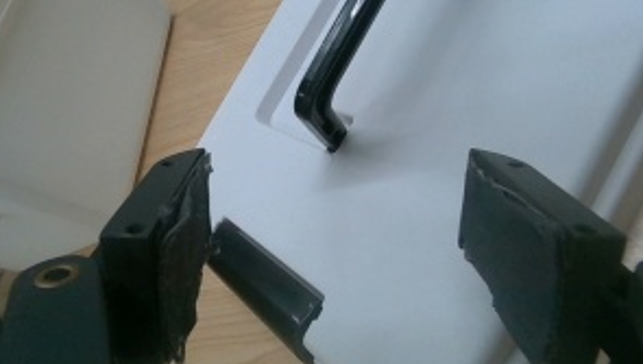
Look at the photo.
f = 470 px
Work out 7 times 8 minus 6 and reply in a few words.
It equals 50

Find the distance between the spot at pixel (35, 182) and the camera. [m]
0.263

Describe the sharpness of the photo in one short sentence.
The photo is slightly soft and grainy.

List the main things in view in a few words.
Gripper jaws, white panel, black handle, wooden surface

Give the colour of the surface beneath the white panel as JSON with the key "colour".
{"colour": "light brown"}

